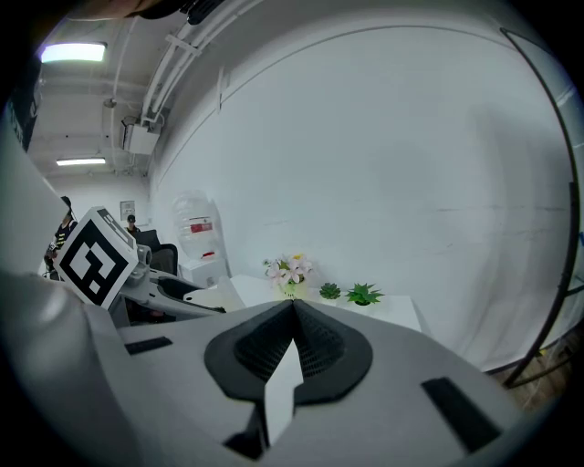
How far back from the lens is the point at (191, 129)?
1.14 m.
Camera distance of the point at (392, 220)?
0.44 m.
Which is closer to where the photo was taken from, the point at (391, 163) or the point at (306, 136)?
The point at (391, 163).
